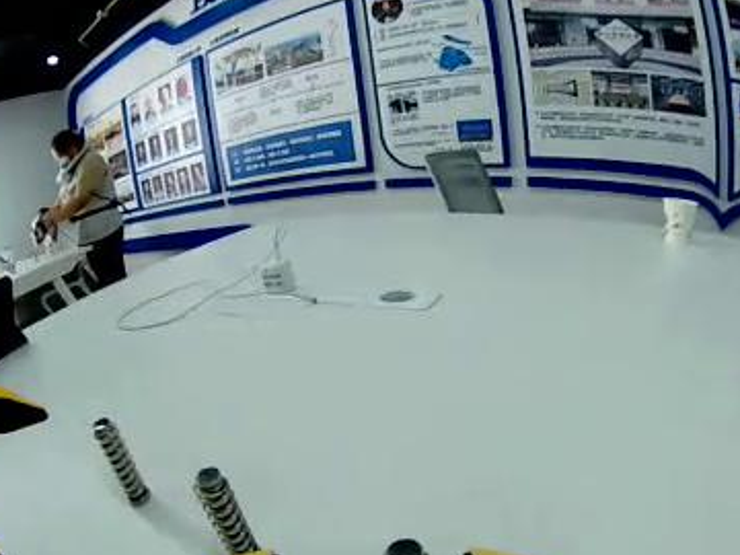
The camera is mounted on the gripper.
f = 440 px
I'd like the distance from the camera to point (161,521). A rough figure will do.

0.20 meters

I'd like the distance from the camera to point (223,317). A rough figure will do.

0.51 meters

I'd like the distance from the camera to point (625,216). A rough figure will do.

1.81 meters

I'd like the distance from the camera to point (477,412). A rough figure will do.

0.27 meters

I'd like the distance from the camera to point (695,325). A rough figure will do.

0.35 meters

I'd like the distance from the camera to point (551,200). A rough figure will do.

1.97 meters

